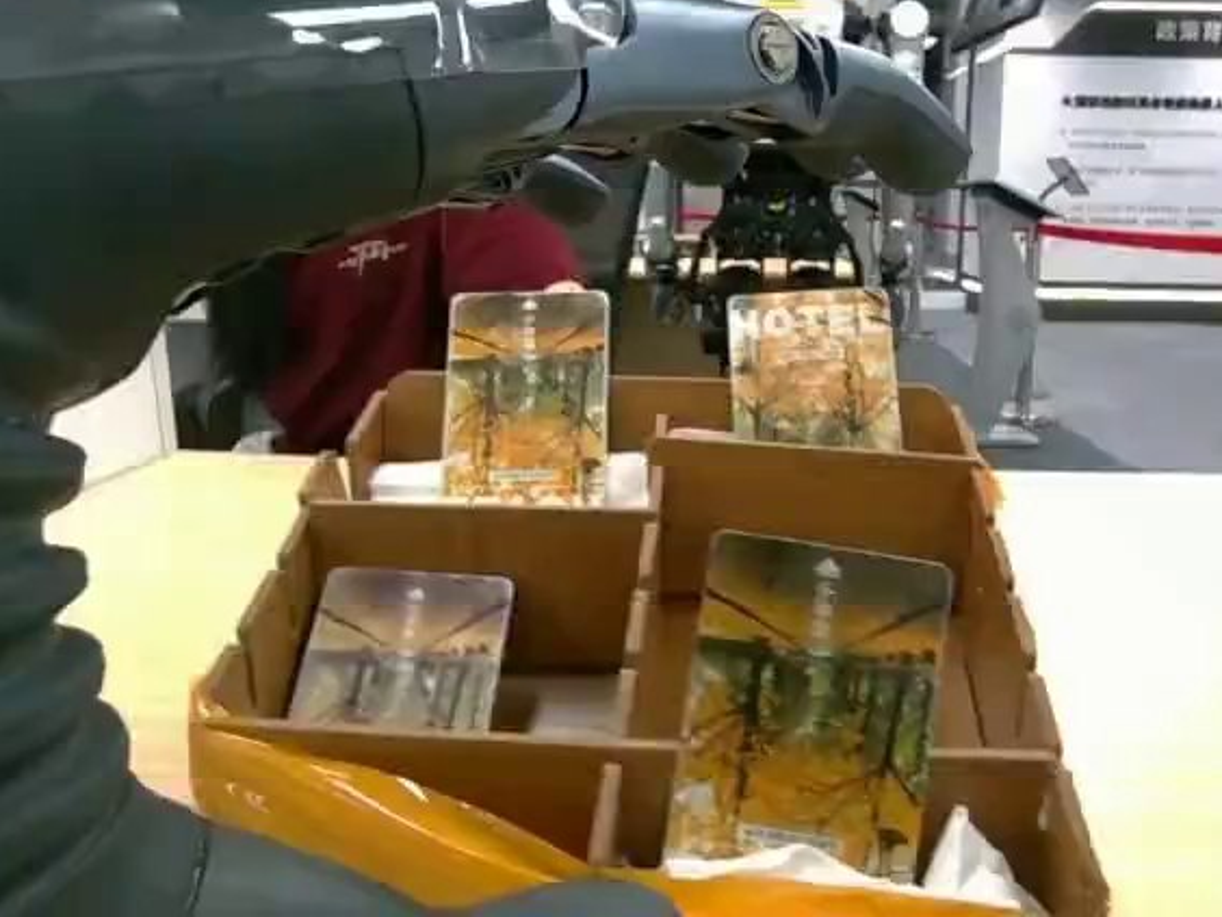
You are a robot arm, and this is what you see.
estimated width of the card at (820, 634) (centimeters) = 5.3
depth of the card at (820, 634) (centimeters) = 20.4
